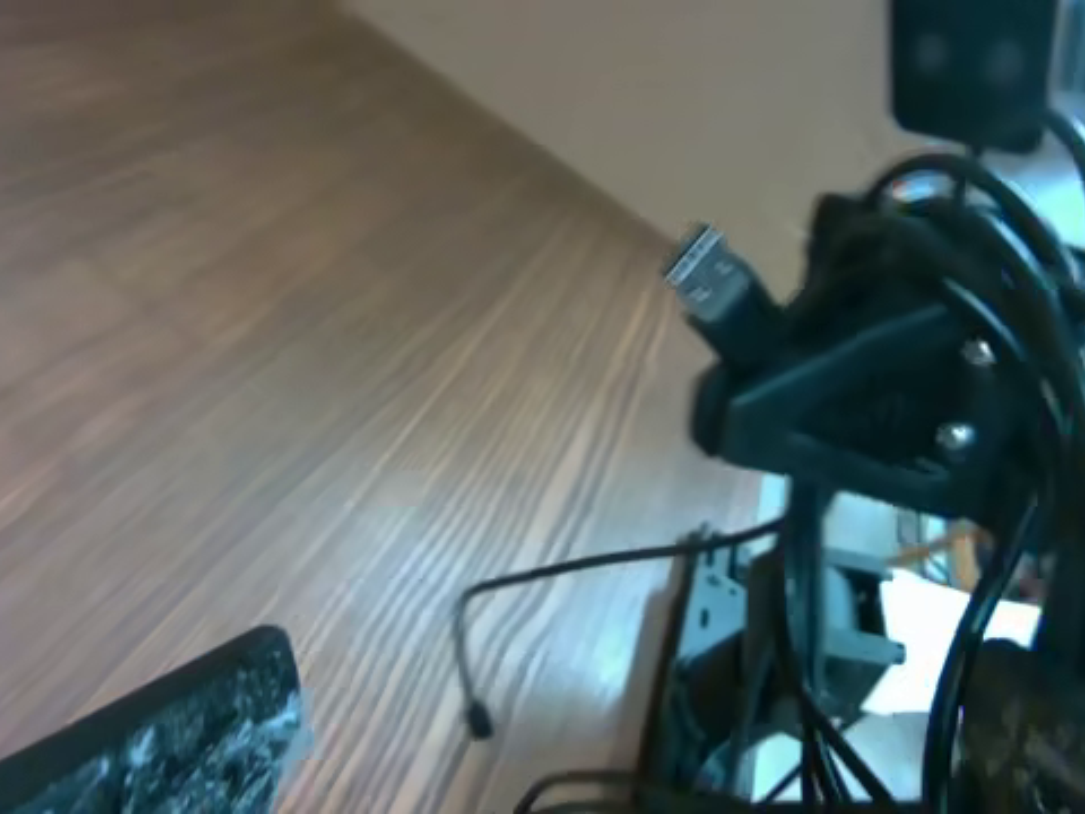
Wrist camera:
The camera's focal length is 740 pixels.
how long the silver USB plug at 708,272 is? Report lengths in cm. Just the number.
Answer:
3.0
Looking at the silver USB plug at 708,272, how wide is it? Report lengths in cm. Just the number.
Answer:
1.7
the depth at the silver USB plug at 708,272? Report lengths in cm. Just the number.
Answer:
14.9
